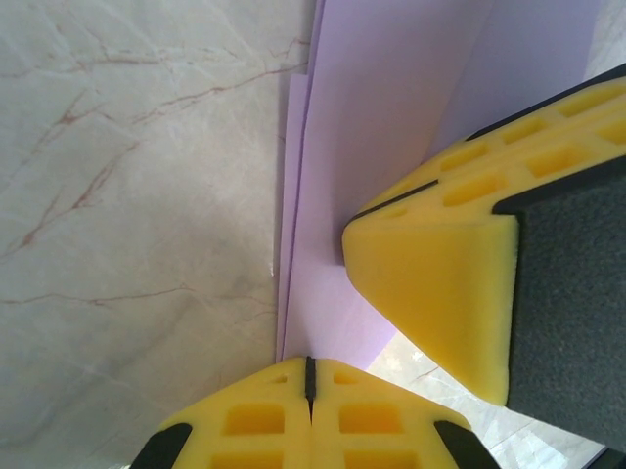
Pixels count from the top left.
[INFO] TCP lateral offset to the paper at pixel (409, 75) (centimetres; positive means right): +2.2
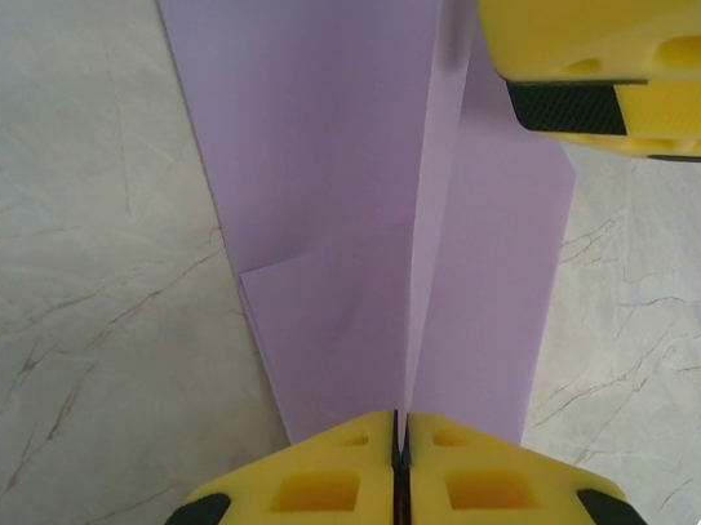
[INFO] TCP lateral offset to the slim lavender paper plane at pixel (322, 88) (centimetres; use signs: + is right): -1.9
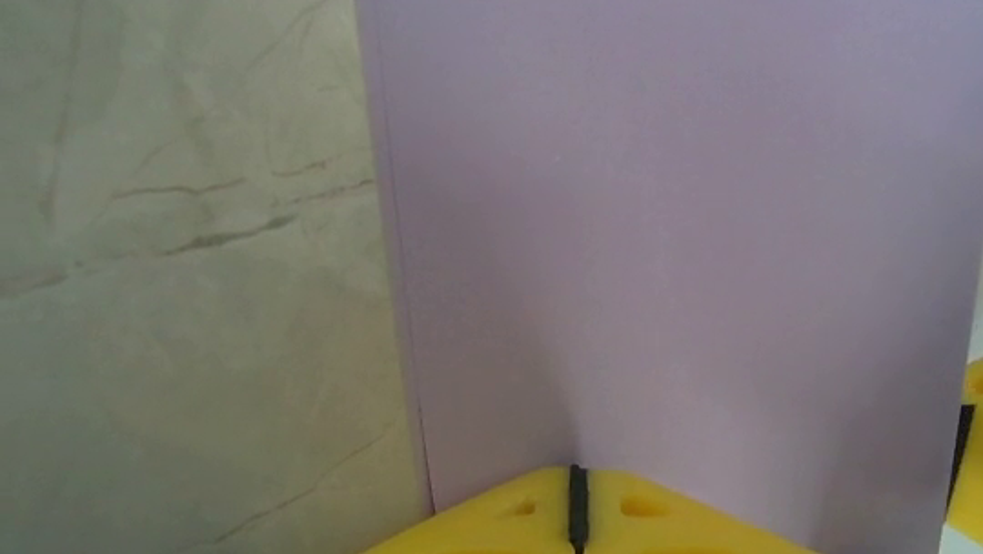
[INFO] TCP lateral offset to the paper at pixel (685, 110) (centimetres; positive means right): +1.3
